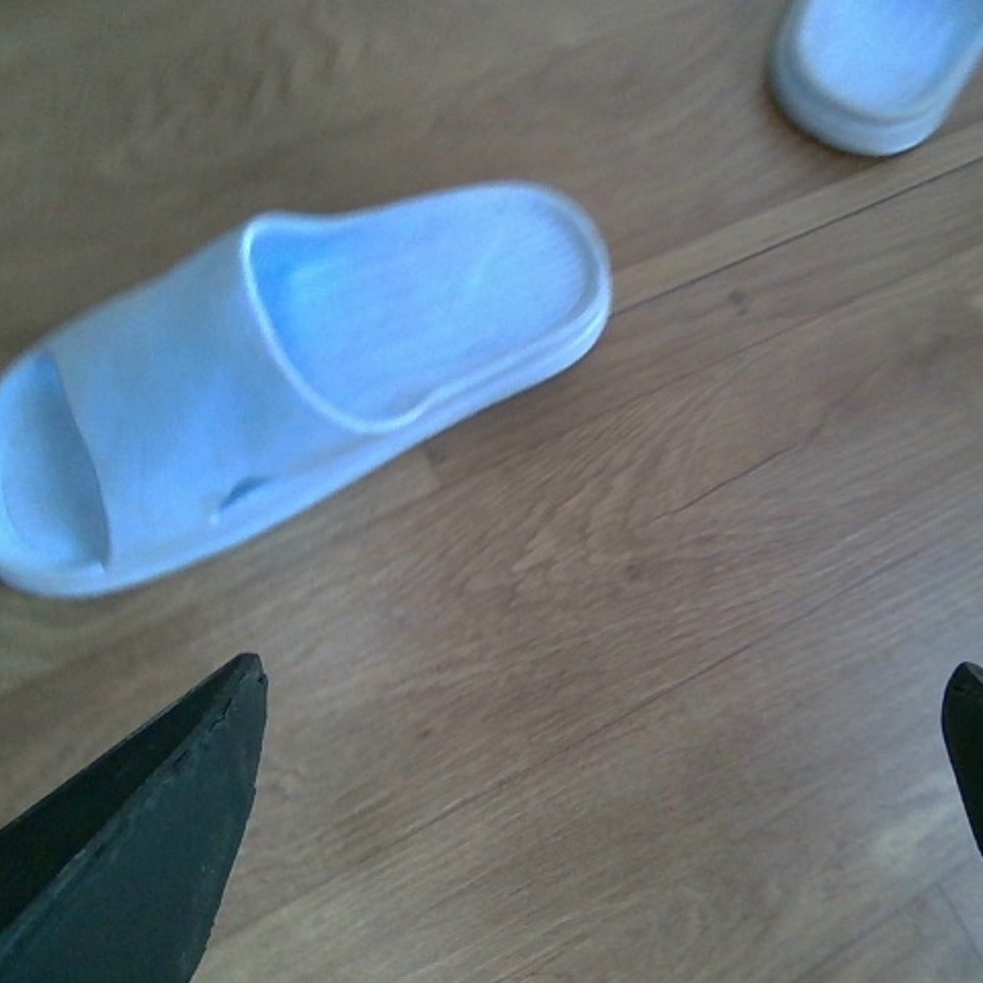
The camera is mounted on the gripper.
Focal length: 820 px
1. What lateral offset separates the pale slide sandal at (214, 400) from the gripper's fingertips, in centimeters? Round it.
left by 11
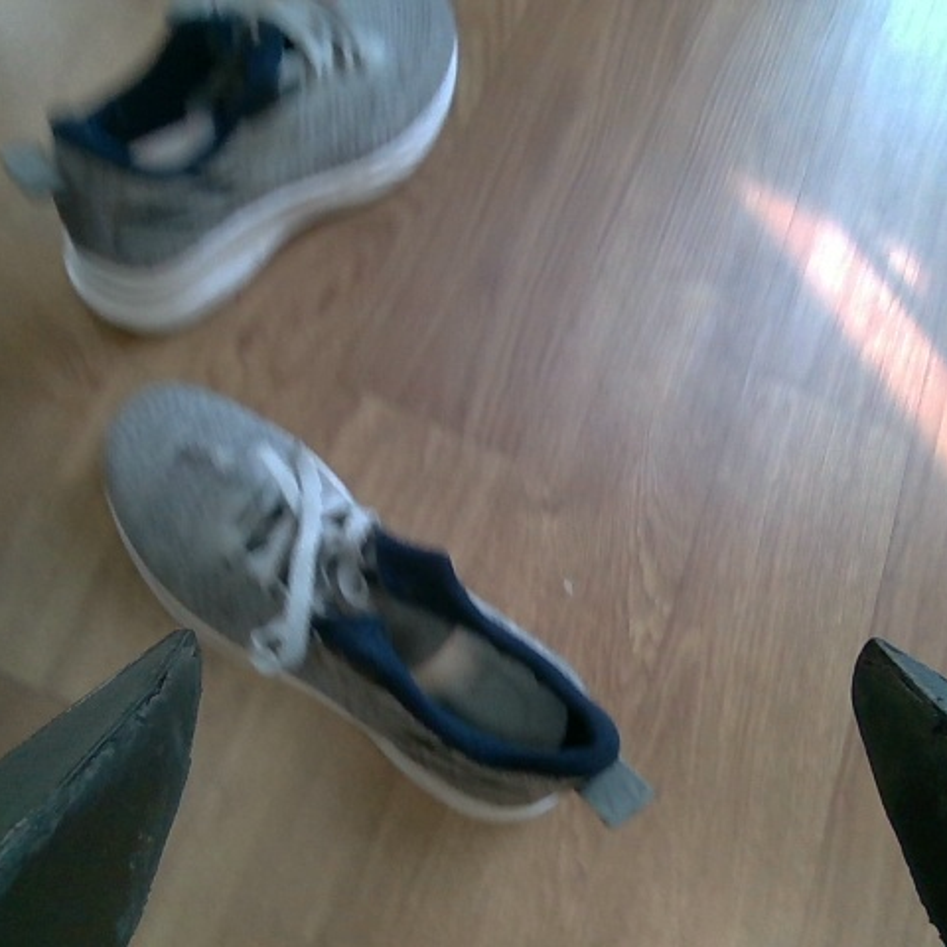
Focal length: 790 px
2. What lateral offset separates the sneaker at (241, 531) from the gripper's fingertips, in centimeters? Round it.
left by 10
